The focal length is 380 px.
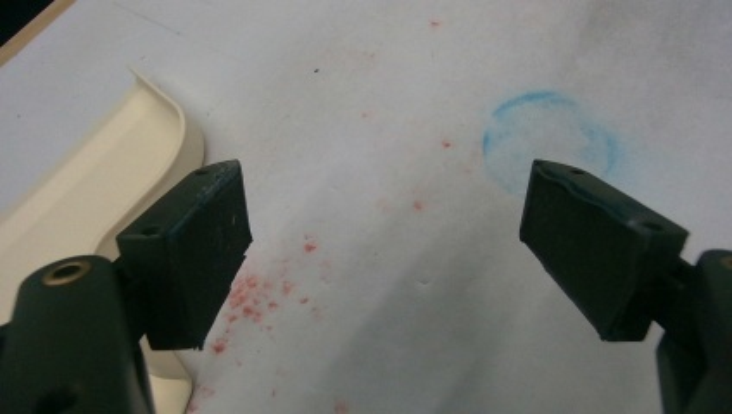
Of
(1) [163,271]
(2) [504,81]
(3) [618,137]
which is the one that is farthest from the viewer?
(2) [504,81]

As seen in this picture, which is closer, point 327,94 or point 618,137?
point 618,137

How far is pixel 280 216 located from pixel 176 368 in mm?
69

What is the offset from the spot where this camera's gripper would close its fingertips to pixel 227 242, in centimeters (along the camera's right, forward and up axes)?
(-3.9, -1.5, -1.3)

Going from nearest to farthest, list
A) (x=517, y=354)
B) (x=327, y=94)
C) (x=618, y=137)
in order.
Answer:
1. (x=517, y=354)
2. (x=618, y=137)
3. (x=327, y=94)

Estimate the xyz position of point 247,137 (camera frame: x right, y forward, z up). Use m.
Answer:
(-0.059, 0.186, 0.035)

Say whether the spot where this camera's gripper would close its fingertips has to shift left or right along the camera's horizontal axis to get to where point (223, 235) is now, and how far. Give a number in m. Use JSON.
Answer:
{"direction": "left", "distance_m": 0.040}

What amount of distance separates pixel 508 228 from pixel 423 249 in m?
0.030

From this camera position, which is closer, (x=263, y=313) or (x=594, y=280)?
(x=594, y=280)

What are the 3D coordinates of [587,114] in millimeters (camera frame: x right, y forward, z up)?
(83, 140, 35)

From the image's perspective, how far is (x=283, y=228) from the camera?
0.513 ft

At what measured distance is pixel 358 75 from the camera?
0.602 ft

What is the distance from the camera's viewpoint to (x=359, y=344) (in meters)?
0.127

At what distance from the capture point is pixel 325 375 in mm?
126

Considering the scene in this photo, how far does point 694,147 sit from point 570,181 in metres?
0.078

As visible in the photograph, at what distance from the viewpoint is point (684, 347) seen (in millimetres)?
61

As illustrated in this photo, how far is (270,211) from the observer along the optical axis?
0.163 meters

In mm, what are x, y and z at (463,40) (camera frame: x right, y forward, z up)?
(45, 173, 78)

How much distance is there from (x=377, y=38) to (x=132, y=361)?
179 mm

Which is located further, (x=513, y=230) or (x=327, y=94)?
(x=327, y=94)

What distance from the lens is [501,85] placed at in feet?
0.514

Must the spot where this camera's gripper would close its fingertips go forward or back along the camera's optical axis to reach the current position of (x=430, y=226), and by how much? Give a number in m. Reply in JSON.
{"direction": "forward", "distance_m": 0.031}

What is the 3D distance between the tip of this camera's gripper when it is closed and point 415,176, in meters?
0.045

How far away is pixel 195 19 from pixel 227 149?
0.405 feet

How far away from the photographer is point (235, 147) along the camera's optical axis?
0.607 feet

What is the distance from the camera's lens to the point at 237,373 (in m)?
0.135

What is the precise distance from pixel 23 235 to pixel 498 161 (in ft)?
0.798
